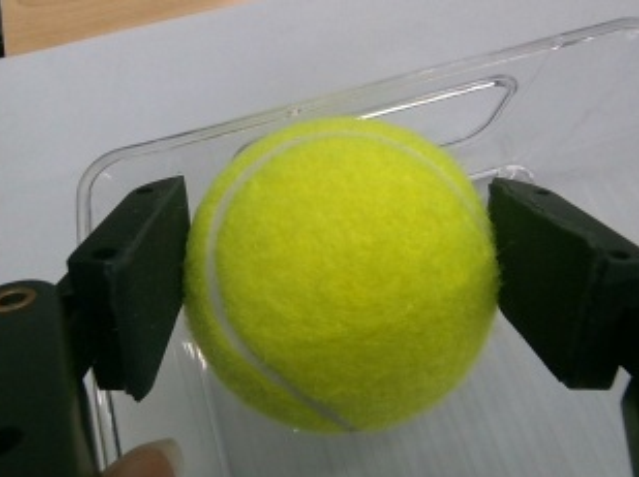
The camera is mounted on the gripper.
* **the yellow tennis ball width estimate:** 0.067 m
* **depth of the yellow tennis ball:** 0.084 m
